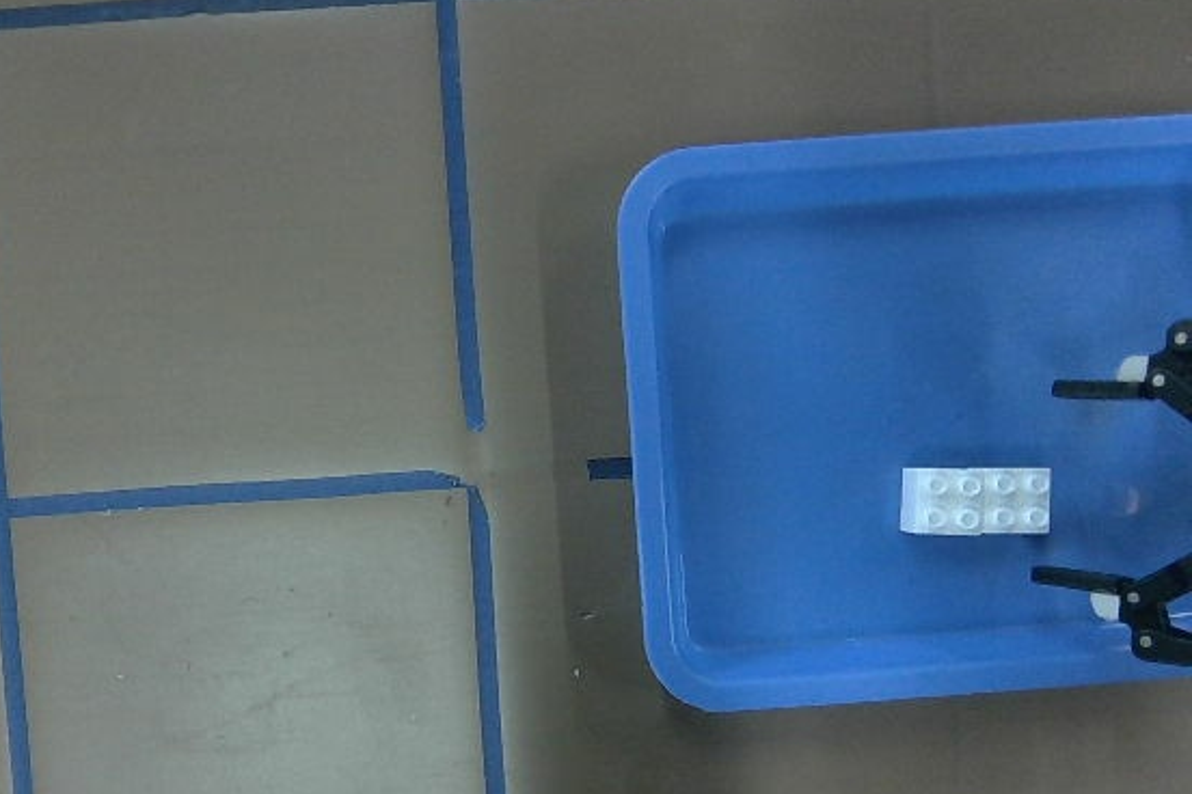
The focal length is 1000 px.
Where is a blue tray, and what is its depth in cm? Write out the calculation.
Position in the image: (862, 307)
Endpoints: (902, 133), (938, 693)
Size in pixels = √((938 − 902)² + (693 − 133)²) = 561 px
True size ≈ 26.3 cm
Distance = focal length × true size ÷ size in pixels = 1000 × 26.3 ÷ 561 = 46.9 cm
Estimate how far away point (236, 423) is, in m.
0.503
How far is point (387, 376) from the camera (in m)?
0.502
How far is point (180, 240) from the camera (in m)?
0.499
